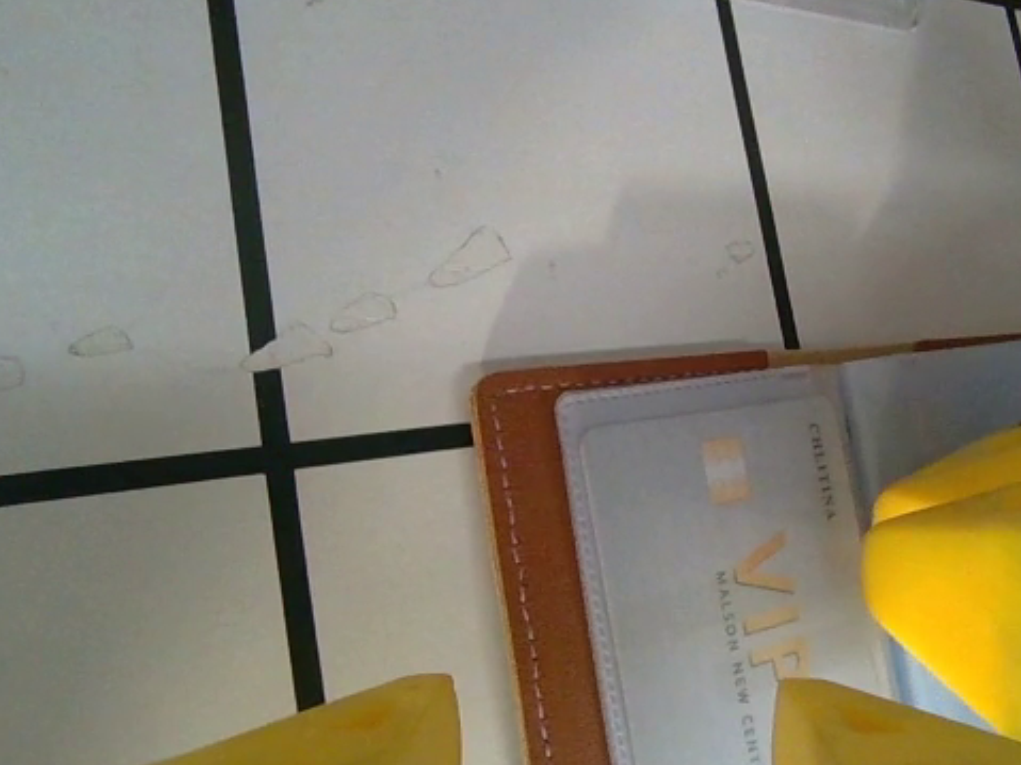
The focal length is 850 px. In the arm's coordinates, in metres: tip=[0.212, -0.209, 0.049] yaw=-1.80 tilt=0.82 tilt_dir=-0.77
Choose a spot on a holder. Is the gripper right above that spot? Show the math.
Holder: pixel (527, 621)
Spot straight below the gripper: (480, 686)
Error right in the picture: about 0.006 m
Error up in the picture: about 0.010 m
Picture right, in the arm's axes = (cos(yaw), sin(yaw)) = (cos(-1.80), sin(-1.80)) = (-0.227, -0.974)
Picture up, in the arm's axes = (-sin(yaw), cos(yaw)) = (0.974, -0.227)
Move = error right * picture right + error up * picture up = 0.006 * (-0.227, -0.974) + 0.010 * (0.974, -0.227) = (0.008, -0.008) m
Target = tip + move = (0.212, -0.209) + (0.008, -0.008) = (0.220, -0.217) m
Distance to move = sqrt(0.008^2 + (-0.008)^2) = 0.011 m
Lined up (within 0.02 m)? 0.011 < 0.02, so yes
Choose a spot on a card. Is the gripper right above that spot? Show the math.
Card: pixel (702, 599)
Spot straight below the gripper: (480, 686)
Error right in the picture: about 0.037 m
Error up in the picture: about 0.013 m
Picture right, in the arm's axes = (cos(yaw), sin(yaw)) = (cos(-1.80), sin(-1.80)) = (-0.227, -0.974)
Picture up, in the arm's axes = (-sin(yaw), cos(yaw)) = (0.974, -0.227)
Move = error right * picture right + error up * picture up = 0.037 * (-0.227, -0.974) + 0.013 * (0.974, -0.227) = (0.004, -0.039) m
Target = tip + move = (0.212, -0.209) + (0.004, -0.039) = (0.216, -0.248) m
Distance to move = sqrt(0.004^2 + (-0.039)^2) = 0.039 m
Lined up (within 0.02 m)? 0.039 >= 0.02, so no
